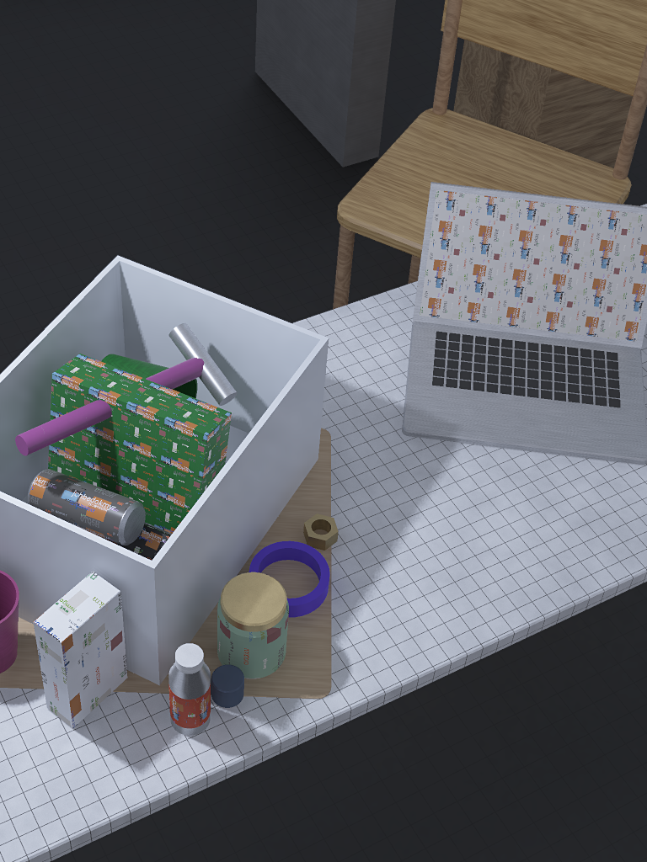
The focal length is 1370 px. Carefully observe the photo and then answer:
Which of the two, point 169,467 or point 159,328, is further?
point 159,328

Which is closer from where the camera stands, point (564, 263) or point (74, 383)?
point (74, 383)

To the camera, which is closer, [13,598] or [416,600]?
[13,598]

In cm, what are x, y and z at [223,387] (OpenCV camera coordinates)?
(-12.2, -5.3, 167.3)

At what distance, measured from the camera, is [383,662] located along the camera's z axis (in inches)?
63.38

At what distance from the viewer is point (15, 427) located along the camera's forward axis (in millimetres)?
1648

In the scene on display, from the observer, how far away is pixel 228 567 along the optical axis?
64.53 inches

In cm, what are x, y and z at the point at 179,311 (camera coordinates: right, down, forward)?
(-18.3, -15.1, 174.3)

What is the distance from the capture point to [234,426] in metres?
1.844

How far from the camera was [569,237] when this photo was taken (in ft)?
6.353

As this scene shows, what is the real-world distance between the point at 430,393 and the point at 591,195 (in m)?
0.834

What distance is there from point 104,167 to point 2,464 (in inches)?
69.23

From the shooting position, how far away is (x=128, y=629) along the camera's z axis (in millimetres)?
1516

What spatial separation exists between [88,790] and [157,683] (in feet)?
0.487

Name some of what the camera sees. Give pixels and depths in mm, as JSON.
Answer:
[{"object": "bottle", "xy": [189, 691], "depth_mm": 1464}, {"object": "cylinder", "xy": [227, 686], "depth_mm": 1533}]

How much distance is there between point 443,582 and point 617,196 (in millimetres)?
1136

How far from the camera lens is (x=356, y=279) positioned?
3.052 meters

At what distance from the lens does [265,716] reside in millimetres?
1551
